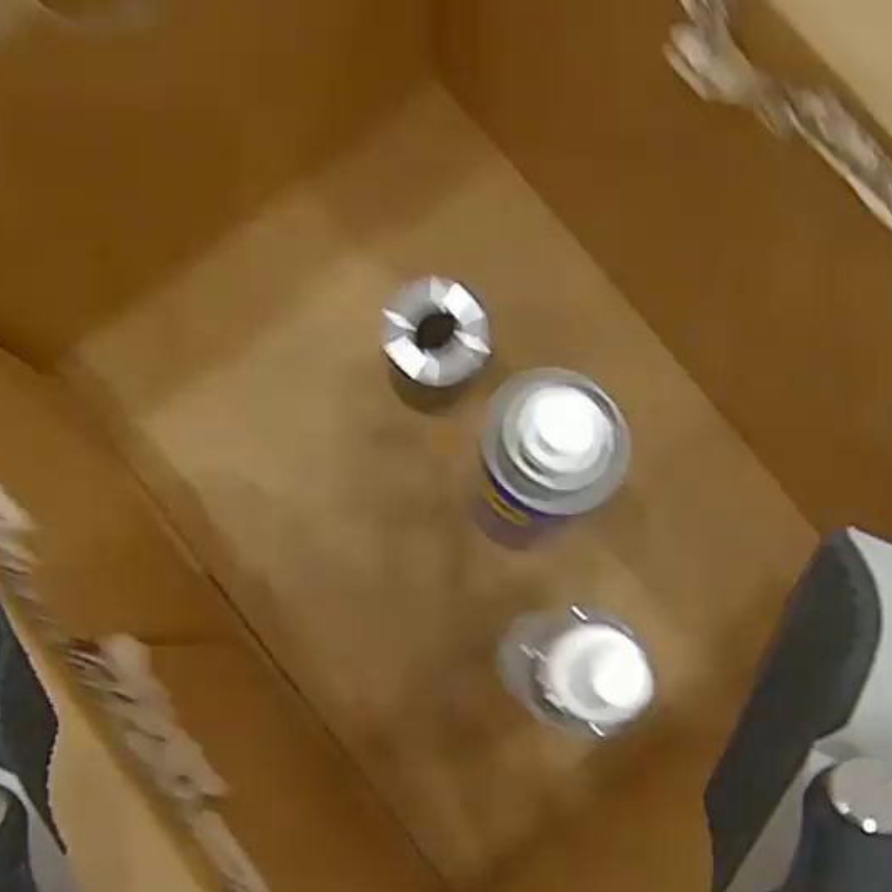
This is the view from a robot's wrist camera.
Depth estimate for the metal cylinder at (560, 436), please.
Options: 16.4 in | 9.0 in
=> 9.0 in
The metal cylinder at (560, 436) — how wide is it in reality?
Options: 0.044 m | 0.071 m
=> 0.044 m
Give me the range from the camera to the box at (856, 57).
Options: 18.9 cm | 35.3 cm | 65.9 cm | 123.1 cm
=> 18.9 cm
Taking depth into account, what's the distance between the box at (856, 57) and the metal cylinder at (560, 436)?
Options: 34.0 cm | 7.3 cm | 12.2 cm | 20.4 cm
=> 12.2 cm
